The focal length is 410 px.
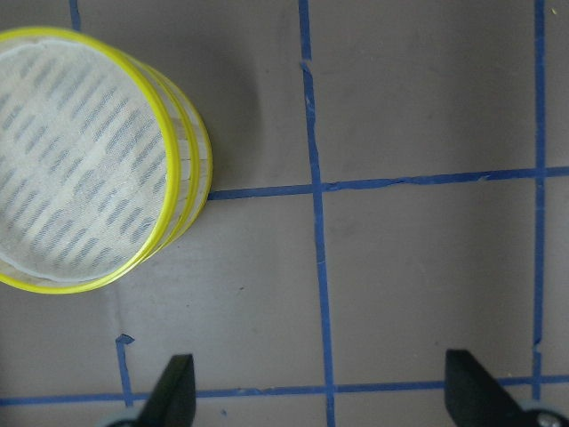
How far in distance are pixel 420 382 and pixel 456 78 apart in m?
0.34

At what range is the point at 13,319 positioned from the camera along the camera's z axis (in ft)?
1.62

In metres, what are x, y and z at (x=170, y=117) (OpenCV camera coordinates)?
(-0.096, -0.075, 0.330)

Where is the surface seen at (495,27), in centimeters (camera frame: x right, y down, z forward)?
(21.0, -18.8, 41.8)

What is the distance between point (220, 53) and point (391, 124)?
19.6 centimetres

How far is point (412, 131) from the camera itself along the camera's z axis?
1.437ft

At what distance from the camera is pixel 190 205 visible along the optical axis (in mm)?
388

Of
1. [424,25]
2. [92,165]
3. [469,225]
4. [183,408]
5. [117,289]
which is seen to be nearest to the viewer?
[183,408]

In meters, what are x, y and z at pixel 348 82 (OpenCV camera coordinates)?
(0.061, -0.136, 0.434)

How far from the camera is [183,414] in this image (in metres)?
0.13

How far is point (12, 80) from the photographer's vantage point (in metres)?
0.35

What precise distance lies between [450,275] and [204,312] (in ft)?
0.93

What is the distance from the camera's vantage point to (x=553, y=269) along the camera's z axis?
45.3cm

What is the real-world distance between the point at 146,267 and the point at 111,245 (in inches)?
4.02

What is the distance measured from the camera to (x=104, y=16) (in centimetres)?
43.5

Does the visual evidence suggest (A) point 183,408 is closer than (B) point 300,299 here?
Yes

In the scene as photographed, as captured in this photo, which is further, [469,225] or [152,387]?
[152,387]

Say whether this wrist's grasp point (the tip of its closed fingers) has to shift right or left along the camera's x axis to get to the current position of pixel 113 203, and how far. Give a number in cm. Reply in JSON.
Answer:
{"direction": "left", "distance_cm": 17.2}

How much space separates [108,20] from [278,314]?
1.218 feet

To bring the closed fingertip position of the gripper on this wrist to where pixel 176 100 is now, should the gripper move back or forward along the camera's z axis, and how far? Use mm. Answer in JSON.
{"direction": "forward", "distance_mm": 212}

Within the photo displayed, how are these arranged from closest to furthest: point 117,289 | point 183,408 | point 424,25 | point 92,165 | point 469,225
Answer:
point 183,408
point 92,165
point 424,25
point 469,225
point 117,289

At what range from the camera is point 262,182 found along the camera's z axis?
45.4cm

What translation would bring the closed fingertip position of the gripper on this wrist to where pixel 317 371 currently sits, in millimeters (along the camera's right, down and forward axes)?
(22, 130, 325)

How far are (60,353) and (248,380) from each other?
0.23 m

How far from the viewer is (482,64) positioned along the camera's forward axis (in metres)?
0.42

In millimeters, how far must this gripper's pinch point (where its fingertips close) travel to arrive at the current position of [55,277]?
298
